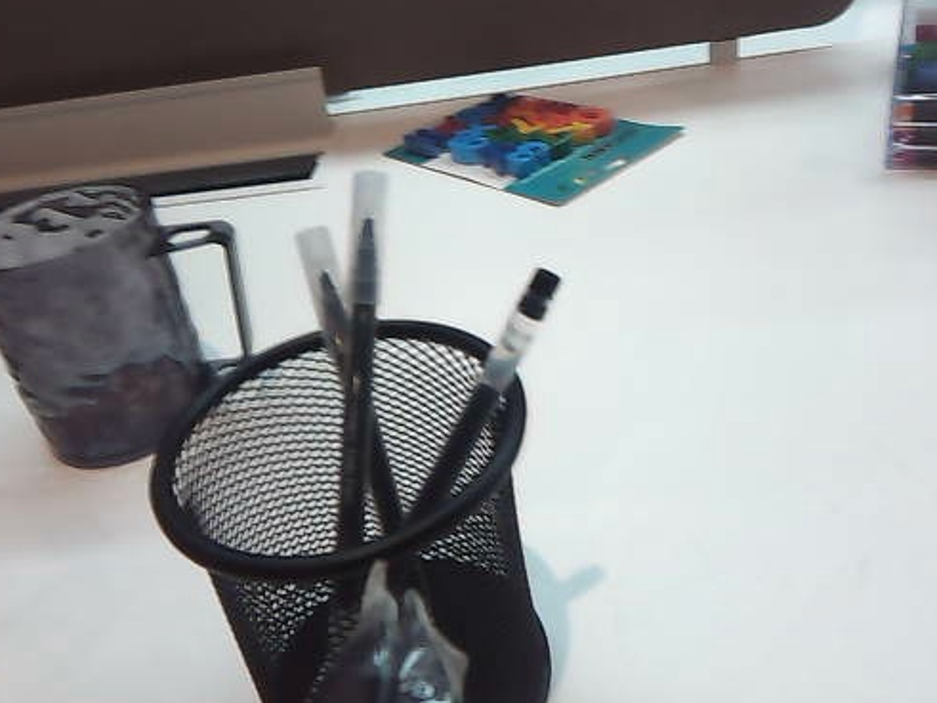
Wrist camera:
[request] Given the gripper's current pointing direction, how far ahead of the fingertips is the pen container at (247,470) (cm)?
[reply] 11.3 centimetres
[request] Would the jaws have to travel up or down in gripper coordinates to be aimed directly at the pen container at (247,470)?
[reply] down
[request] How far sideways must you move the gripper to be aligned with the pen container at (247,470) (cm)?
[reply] left: 5.7 centimetres
